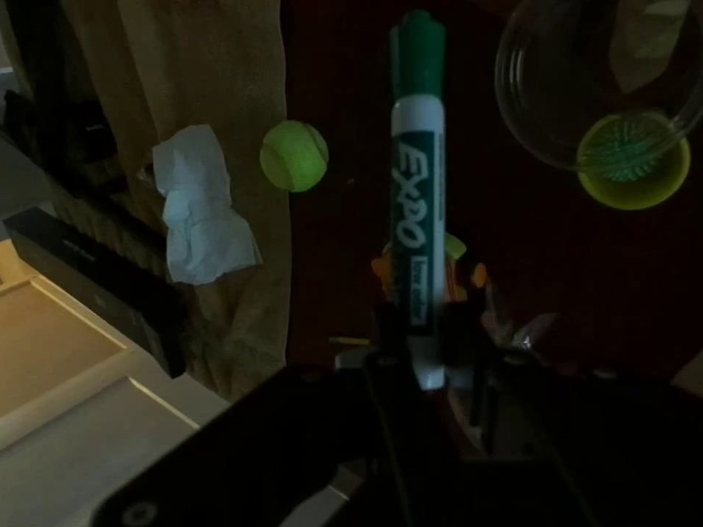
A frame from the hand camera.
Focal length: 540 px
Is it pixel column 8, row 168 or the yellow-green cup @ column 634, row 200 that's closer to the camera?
The yellow-green cup @ column 634, row 200 sits closer.
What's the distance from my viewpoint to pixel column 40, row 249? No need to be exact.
I'd estimate 88 cm.
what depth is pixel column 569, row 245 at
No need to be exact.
About 41 cm from the camera.
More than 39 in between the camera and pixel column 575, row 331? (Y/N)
N
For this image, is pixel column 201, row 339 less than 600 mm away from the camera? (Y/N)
N
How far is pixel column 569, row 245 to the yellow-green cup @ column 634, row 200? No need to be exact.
They're about 7 cm apart.
